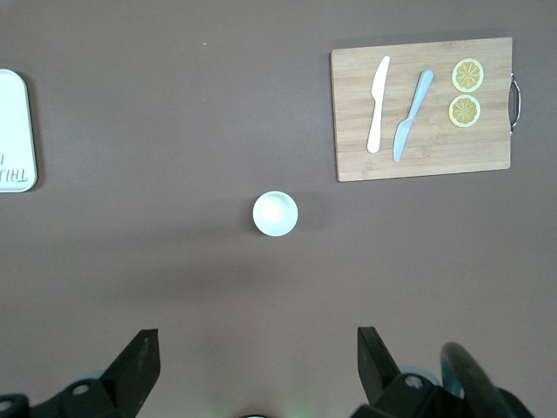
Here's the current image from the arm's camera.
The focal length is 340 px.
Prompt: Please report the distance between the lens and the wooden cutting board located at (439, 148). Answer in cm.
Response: I'd say 63.3 cm.

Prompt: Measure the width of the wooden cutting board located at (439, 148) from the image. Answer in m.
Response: 0.328 m or so.

